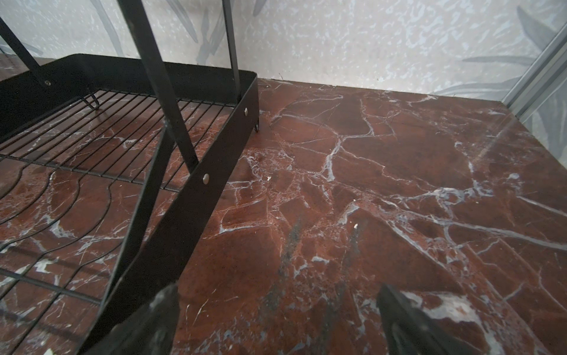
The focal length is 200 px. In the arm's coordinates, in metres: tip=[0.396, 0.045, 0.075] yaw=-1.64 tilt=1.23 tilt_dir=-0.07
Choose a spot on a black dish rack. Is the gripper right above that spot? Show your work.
Black dish rack: pixel (83, 93)
Going straight down, the gripper lands at: (278, 324)
Gap right in the picture ≈ -0.300 m
Gap up in the picture ≈ 0.271 m
Picture right, in the arm's axes = (cos(yaw), sin(yaw)) = (cos(-1.64), sin(-1.64)) = (-0.069, -0.998)
Picture up, in the arm's axes = (-sin(yaw), cos(yaw)) = (0.998, -0.069)
Move = gap right × picture right + gap up × picture up = -0.300 × (-0.069, -0.998) + 0.271 × (0.998, -0.069) = (0.291, 0.281) m
Goal = tip + move = (0.396, 0.045) + (0.291, 0.281) = (0.687, 0.326) m
Distance to move = √(0.291² + 0.281²) = 0.405 m
Lined up (within 0.02 m)? 0.405 ≥ 0.02, so no
